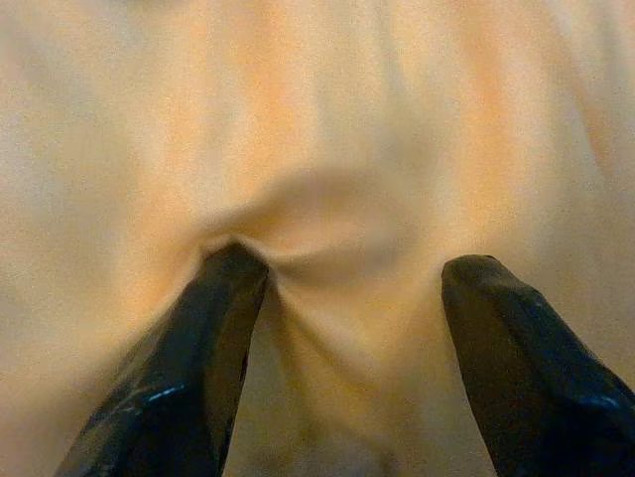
What's the z-distance of point (552, 259) from the camera?
(A) 6.6 centimeters
(B) 11.1 centimeters
-> B
Work out how far point (345, 418) is from the camera's viewpoint.
(A) 10.1 centimeters
(B) 5.0 centimeters
-> A
Which is the closer of the two, point (329, 170) or point (177, 306)?
(A) point (329, 170)
(B) point (177, 306)
-> B
